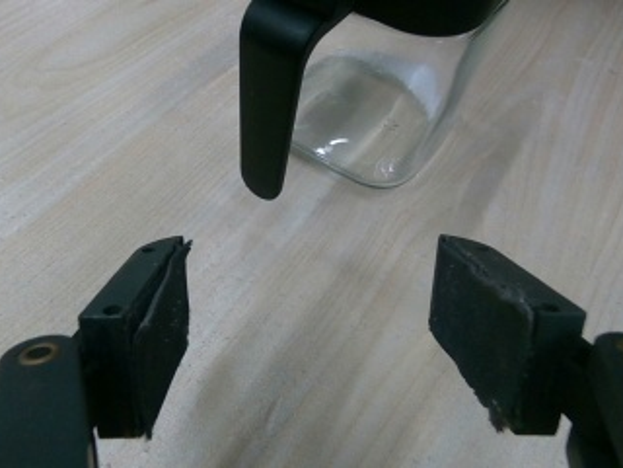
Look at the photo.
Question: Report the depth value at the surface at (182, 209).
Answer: roughly 155 millimeters

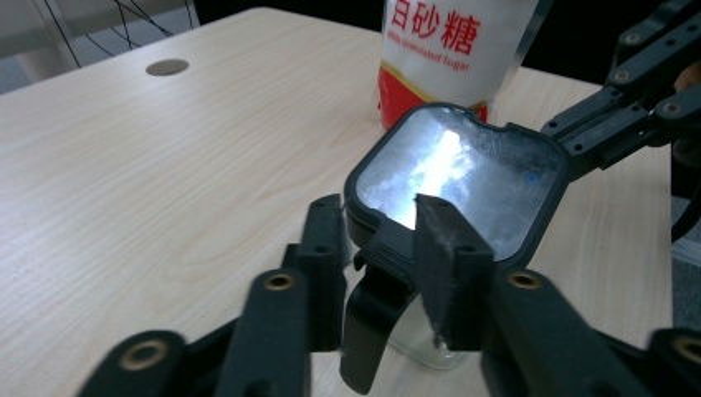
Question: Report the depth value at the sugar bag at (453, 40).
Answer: roughly 230 millimeters

